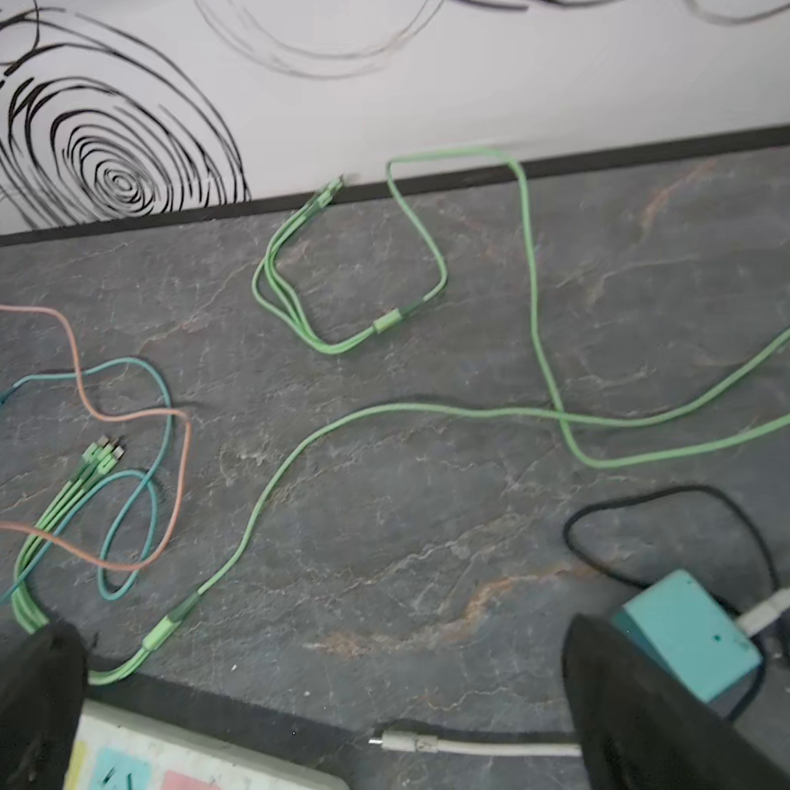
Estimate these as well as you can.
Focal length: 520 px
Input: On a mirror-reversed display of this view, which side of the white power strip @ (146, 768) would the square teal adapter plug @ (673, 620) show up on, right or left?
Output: Left
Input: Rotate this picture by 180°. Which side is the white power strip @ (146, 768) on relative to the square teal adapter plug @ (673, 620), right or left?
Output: Right
